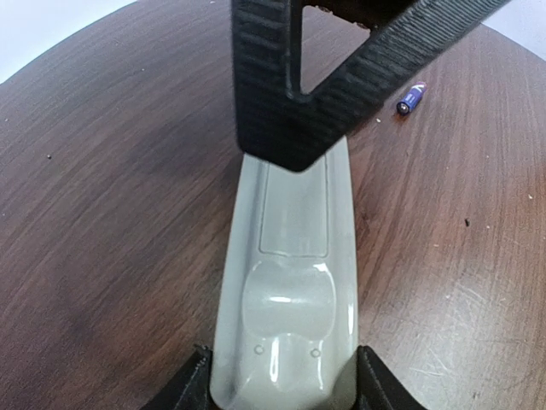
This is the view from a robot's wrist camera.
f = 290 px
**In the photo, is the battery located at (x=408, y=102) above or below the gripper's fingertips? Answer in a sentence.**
In the photo, the battery located at (x=408, y=102) is above the gripper's fingertips.

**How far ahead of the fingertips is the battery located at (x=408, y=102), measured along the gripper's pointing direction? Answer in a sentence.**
Moving straight along its axis, the tool tip reaches the level of the battery located at (x=408, y=102) after 12.4 cm.

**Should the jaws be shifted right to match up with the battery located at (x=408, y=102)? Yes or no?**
yes

